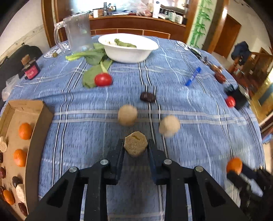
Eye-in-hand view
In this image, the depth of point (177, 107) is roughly 17.6 centimetres.
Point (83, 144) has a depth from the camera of 13.1 centimetres.
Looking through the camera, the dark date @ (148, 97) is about 17.0 centimetres away.
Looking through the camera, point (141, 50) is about 19.9 centimetres away.
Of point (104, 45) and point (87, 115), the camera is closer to point (87, 115).
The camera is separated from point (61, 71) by 22.0 centimetres.
